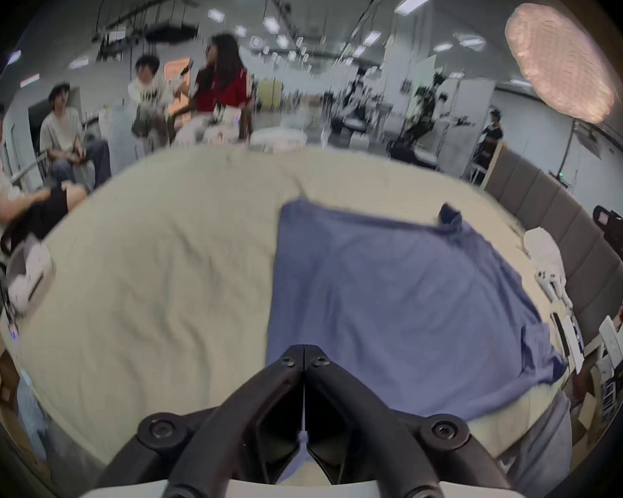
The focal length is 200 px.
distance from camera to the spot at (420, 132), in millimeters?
2173 mm
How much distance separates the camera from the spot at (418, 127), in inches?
84.7 in
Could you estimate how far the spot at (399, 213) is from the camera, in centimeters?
50.6 cm
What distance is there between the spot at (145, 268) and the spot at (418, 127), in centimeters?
301.6 cm
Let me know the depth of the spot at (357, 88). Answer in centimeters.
299.3 cm
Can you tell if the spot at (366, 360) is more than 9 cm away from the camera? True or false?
true
